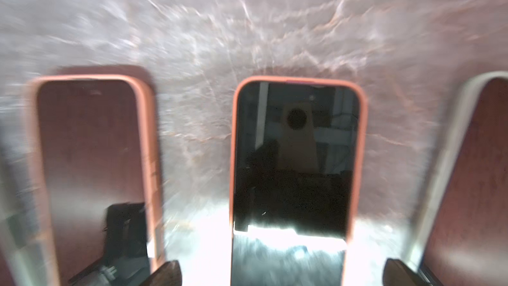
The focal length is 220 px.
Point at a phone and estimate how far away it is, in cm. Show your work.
Location: (298, 125)
Opposite edges: (230, 200), (355, 209)
Apparent span = √((355 − 230)² + (209 − 200)²) = 125 px
True span ≈ 7.7 cm
Depth = focal length × true span / apparent span = 220 × 7.7 / 125 = 13.6 cm
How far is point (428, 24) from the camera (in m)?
0.123
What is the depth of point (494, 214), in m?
0.124
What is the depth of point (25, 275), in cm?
15.5
